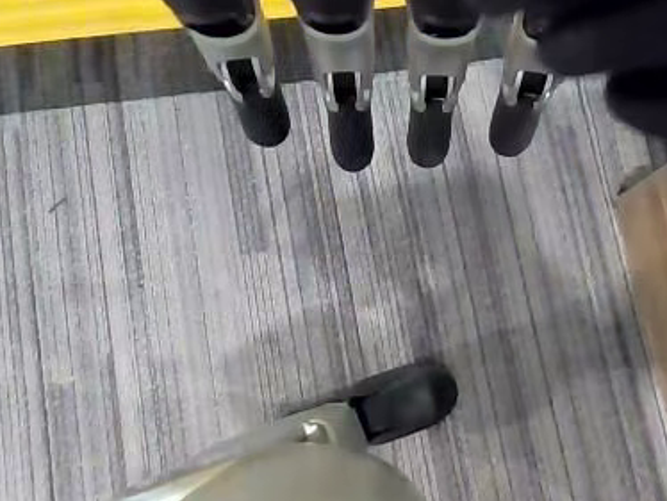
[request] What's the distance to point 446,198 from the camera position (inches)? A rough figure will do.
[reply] About 23 in
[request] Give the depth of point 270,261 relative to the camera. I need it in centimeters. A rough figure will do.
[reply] About 58 cm
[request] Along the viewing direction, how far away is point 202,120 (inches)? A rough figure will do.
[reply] About 25 in
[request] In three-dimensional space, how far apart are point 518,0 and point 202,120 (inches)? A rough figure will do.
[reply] About 23 in
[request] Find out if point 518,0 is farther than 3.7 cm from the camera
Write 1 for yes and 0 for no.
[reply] 1
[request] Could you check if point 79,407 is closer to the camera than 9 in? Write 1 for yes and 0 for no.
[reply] 0
